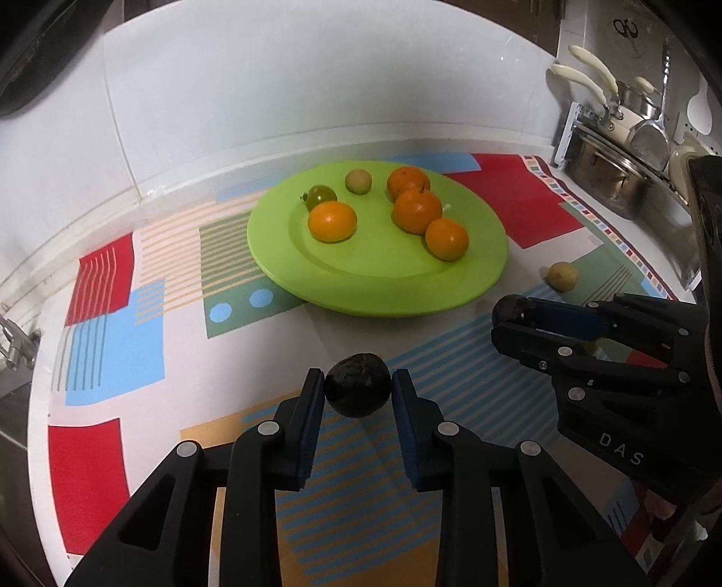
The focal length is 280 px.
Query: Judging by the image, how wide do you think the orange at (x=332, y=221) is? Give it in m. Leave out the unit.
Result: 0.037
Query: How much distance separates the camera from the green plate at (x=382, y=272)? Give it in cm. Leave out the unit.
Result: 19.4
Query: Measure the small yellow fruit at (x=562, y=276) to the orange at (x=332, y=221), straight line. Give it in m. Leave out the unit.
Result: 0.192
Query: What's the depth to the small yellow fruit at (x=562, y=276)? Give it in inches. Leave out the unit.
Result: 7.2
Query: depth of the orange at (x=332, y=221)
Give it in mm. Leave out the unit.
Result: 196
